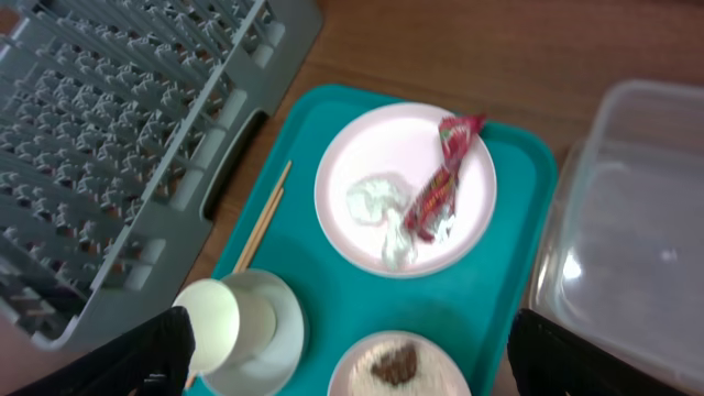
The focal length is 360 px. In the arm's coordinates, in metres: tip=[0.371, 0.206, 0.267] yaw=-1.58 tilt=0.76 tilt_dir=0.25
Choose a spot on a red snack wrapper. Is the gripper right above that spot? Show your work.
Red snack wrapper: at (458, 128)
Going straight down, the gripper lands at: (417, 313)
Gap right in the image ≈ 0.050 m
Gap up in the image ≈ 0.172 m
Image right, in the arm's axes = (cos(yaw), sin(yaw)) = (cos(-1.58), sin(-1.58)) = (-0.009, -1.000)
Image up, in the arm's axes = (-sin(yaw), cos(yaw)) = (1.000, -0.009)
Move = gap right × image right + gap up × image up = 0.050 × (-0.009, -1.000) + 0.172 × (1.000, -0.009) = (0.172, -0.052) m
Target = tip + move = (0.371, 0.206) + (0.172, -0.052) = (0.543, 0.154) m
Distance to move = √(0.172² + (-0.052)²) = 0.180 m
Lined up (within 0.02 m)? 0.180 ≥ 0.02, so no
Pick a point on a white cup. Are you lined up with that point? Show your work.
White cup: at (233, 319)
Going straight down, the gripper lands at: (417, 313)
Gap right in the image ≈ -0.146 m
Gap up in the image ≈ -0.005 m
Image right, in the arm's axes = (cos(yaw), sin(yaw)) = (cos(-1.58), sin(-1.58)) = (-0.009, -1.000)
Image up, in the arm's axes = (-sin(yaw), cos(yaw)) = (1.000, -0.009)
Move = gap right × image right + gap up × image up = -0.146 × (-0.009, -1.000) + (-0.005) × (1.000, -0.009) = (-0.004, 0.146) m
Target = tip + move = (0.371, 0.206) + (-0.004, 0.146) = (0.367, 0.352) m
Distance to move = √((-0.004)² + 0.146²) = 0.146 m
Lined up (within 0.02 m)? 0.146 ≥ 0.02, so no
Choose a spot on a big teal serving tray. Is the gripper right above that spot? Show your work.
Big teal serving tray: at (453, 306)
Going straight down, the gripper lands at: (417, 313)
Gap right in the image ≈ 0.034 m
Gap up in the image ≈ 0.007 m
Image right, in the arm's axes = (cos(yaw), sin(yaw)) = (cos(-1.58), sin(-1.58)) = (-0.009, -1.000)
Image up, in the arm's axes = (-sin(yaw), cos(yaw)) = (1.000, -0.009)
Move = gap right × image right + gap up × image up = 0.034 × (-0.009, -1.000) + 0.007 × (1.000, -0.009) = (0.007, -0.034) m
Target = tip + move = (0.371, 0.206) + (0.007, -0.034) = (0.378, 0.172) m
Distance to move = √(0.007² + (-0.034)²) = 0.035 m
Lined up (within 0.02 m)? 0.035 ≥ 0.02, so no
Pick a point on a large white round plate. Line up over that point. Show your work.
Large white round plate: at (387, 143)
Going straight down, the gripper lands at: (417, 313)
Gap right in the image ≈ -0.023 m
Gap up in the image ≈ 0.178 m
Image right, in the arm's axes = (cos(yaw), sin(yaw)) = (cos(-1.58), sin(-1.58)) = (-0.009, -1.000)
Image up, in the arm's axes = (-sin(yaw), cos(yaw)) = (1.000, -0.009)
Move = gap right × image right + gap up × image up = -0.023 × (-0.009, -1.000) + 0.178 × (1.000, -0.009) = (0.178, 0.021) m
Target = tip + move = (0.371, 0.206) + (0.178, 0.021) = (0.549, 0.227) m
Distance to move = √(0.178² + 0.021²) = 0.179 m
Lined up before moving (within 0.02 m)? 0.179 ≥ 0.02, so no
